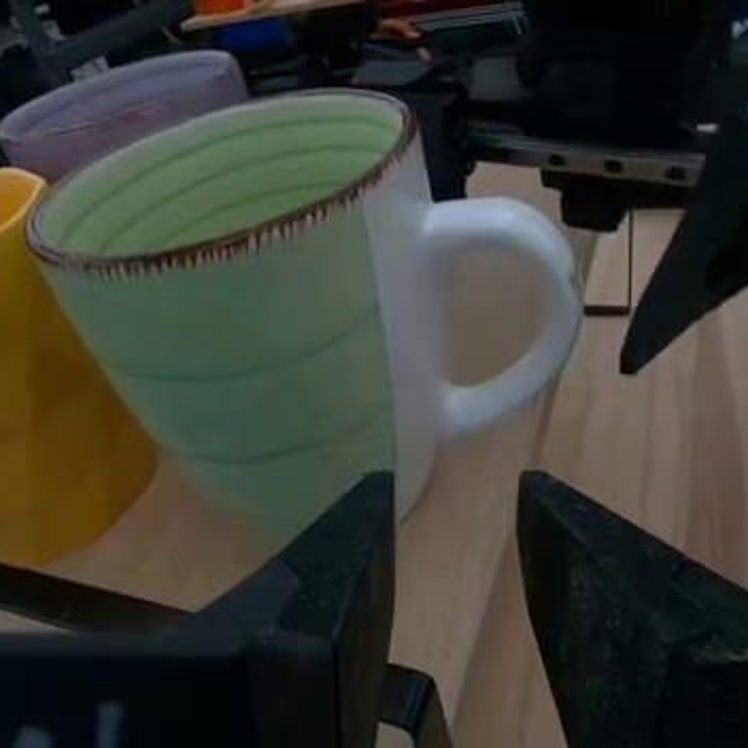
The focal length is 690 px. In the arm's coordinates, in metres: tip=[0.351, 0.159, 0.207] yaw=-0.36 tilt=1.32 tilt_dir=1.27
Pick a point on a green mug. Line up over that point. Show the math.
Green mug: pixel (251, 319)
Going straight down, the gripper lands: below the image
Offset right in the image: about -0.037 m
Offset up in the image: about 0.039 m
Image right, in the arm's axes = (cos(yaw), sin(yaw)) = (cos(-0.36), sin(-0.36)) = (0.936, -0.352)
Image up, in the arm's axes = (-sin(yaw), cos(yaw)) = (0.352, 0.936)
Move = offset right * image right + offset up * image up = -0.037 * (0.936, -0.352) + 0.039 * (0.352, 0.936) = (-0.021, 0.050) m
Target = tip + move = (0.351, 0.159) + (-0.021, 0.050) = (0.330, 0.209) m
Length of the move = sqrt((-0.021)^2 + 0.050^2) = 0.054 m
Already lined up (within 0.02 m)? 0.054 >= 0.02, so no
